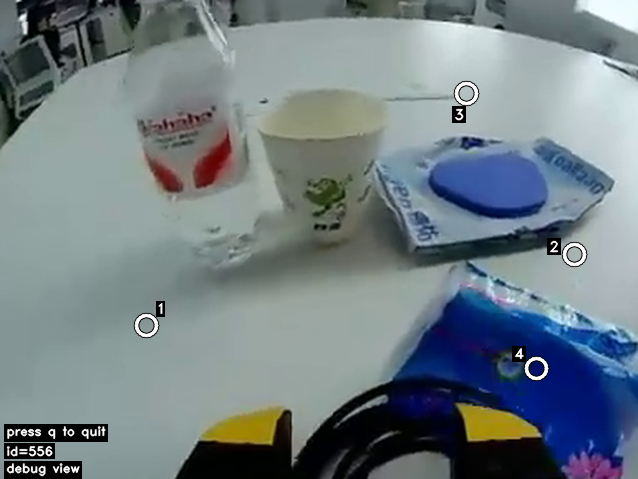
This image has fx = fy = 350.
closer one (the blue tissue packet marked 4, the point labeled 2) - The blue tissue packet marked 4
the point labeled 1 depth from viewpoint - 186 millimetres
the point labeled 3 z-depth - 411 millimetres
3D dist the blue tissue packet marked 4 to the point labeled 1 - 211 millimetres
